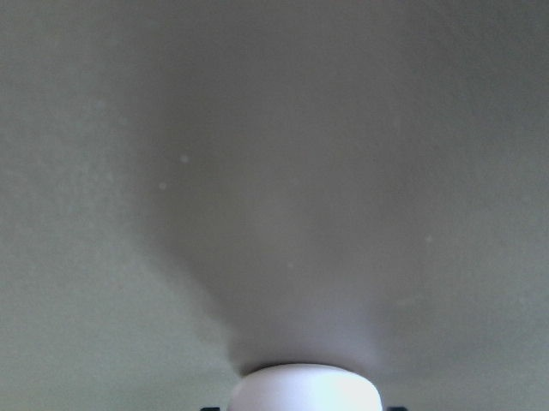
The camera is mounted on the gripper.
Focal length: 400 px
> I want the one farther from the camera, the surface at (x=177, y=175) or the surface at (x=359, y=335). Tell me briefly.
the surface at (x=359, y=335)
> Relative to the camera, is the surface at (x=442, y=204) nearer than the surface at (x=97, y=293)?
yes
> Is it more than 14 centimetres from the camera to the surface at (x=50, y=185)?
no
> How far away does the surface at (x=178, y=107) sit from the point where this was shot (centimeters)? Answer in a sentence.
It's 7.0 centimetres away.
